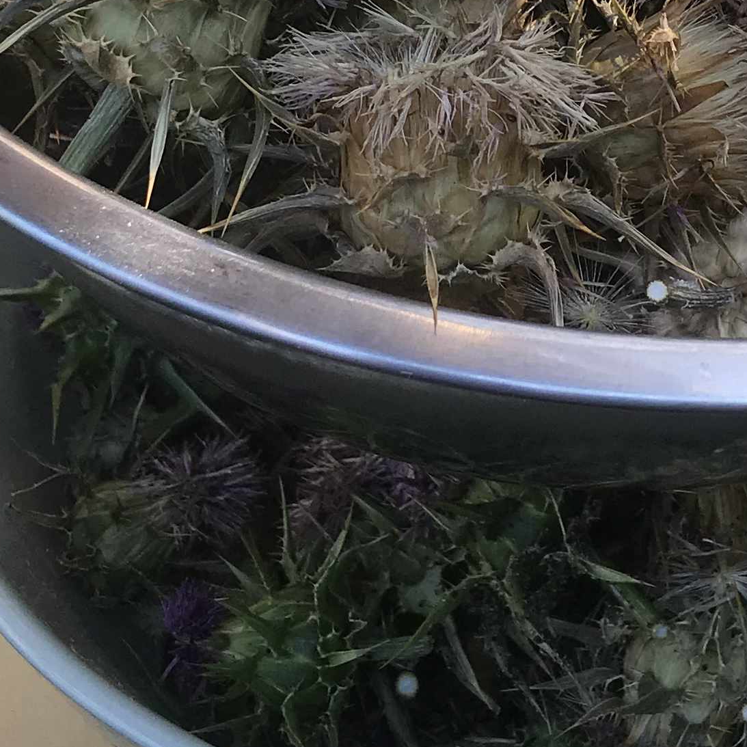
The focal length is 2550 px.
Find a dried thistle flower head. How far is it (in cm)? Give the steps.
Location: (437, 128)
Edge pixels: (271, 86), (558, 147)
Apparent size = √((558 − 271)² + (147 − 86)²) = 293 px
Physical size ≈ 5.7 cm
Distance = focal length × physical size ÷ apparent size = 2550 × 5.7 ÷ 293 = 49.6 cm
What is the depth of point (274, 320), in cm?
47.2
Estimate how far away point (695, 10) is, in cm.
51.8
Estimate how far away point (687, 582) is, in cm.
54.9
